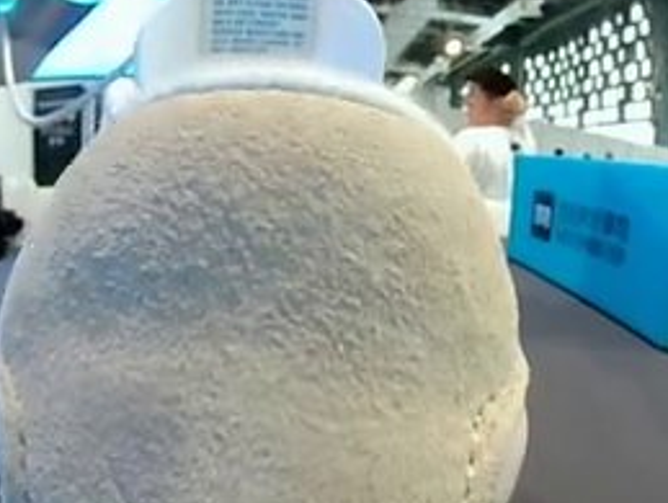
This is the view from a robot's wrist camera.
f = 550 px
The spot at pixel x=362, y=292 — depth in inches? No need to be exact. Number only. 2
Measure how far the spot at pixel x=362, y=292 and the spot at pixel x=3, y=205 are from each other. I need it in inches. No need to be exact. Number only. 165
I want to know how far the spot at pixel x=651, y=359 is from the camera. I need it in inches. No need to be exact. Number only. 14
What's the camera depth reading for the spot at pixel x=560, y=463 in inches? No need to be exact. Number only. 8
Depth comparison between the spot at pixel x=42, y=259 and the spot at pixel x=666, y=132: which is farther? spot at pixel x=666, y=132
